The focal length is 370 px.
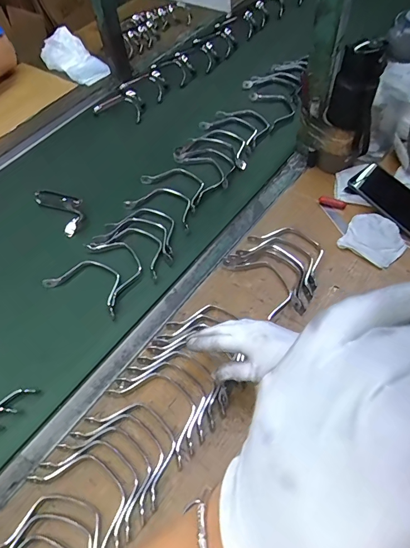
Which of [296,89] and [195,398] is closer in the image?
[195,398]

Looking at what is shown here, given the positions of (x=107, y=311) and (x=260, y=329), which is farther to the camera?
(x=107, y=311)

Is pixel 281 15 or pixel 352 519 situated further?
pixel 281 15

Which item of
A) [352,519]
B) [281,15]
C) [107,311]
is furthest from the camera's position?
[281,15]

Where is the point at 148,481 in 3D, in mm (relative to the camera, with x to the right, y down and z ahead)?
(-70, 258, 462)

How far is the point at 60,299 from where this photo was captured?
60.7cm

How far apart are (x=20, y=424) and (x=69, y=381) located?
0.267 ft

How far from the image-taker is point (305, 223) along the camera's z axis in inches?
26.38

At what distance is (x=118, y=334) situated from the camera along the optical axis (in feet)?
1.898

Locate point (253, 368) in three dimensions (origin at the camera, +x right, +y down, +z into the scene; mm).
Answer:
(53, 104, 409)

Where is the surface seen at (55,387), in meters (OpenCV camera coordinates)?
(-0.216, 0.164, 0.536)

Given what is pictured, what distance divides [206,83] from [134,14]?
0.390 metres

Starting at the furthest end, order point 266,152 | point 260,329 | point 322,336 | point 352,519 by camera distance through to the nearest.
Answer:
point 266,152 > point 260,329 > point 322,336 > point 352,519

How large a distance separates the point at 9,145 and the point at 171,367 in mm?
678

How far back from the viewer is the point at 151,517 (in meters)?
0.443

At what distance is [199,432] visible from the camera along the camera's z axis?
19.16 inches

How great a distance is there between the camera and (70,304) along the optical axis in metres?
0.601

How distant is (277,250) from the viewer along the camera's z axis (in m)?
0.626

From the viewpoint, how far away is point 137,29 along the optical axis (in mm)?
1050

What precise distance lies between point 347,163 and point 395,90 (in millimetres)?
156

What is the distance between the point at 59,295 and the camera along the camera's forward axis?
61.2 centimetres

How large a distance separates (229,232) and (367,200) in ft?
0.851

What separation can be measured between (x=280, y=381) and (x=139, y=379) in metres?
0.427
